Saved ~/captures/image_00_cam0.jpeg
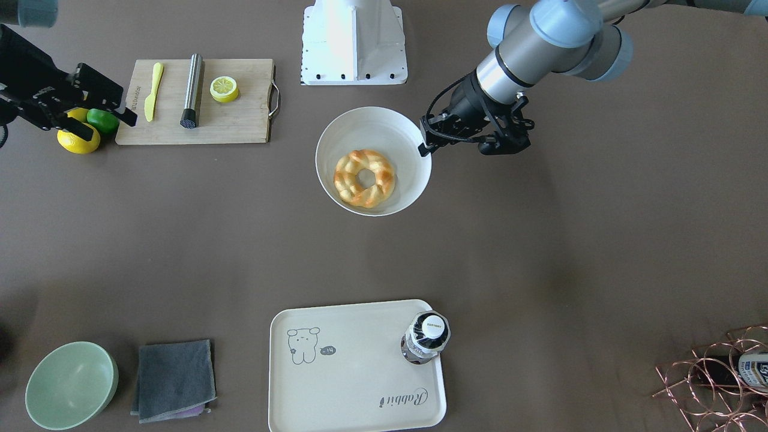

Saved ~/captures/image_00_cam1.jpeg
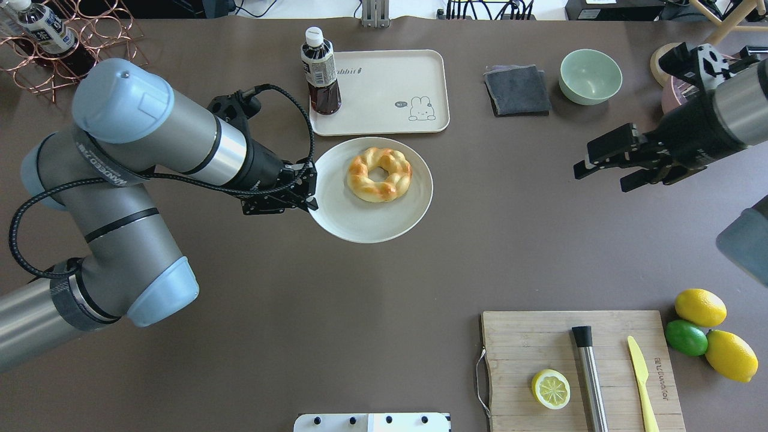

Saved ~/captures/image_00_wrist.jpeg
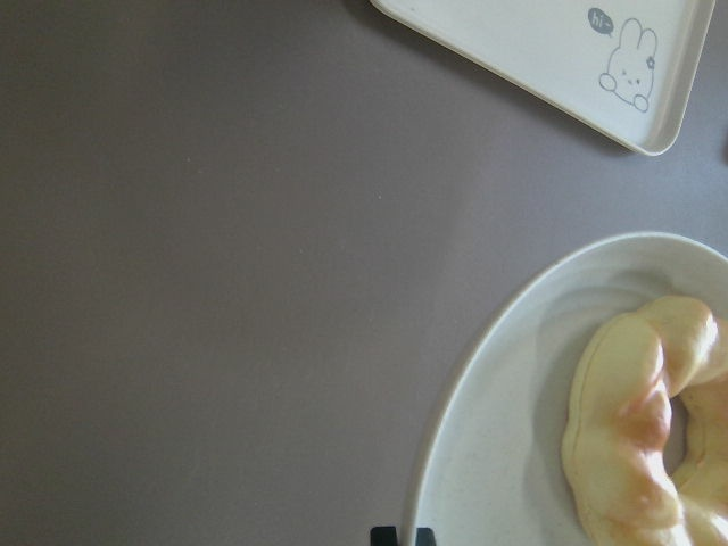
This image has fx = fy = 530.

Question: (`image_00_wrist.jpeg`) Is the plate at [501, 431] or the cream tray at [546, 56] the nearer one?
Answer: the plate

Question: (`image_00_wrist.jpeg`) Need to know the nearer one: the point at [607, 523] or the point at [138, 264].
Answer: the point at [607, 523]

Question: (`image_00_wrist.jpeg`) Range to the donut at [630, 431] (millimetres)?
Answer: approximately 185 millimeters

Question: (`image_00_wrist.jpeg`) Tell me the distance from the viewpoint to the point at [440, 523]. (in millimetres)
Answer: approximately 166 millimeters

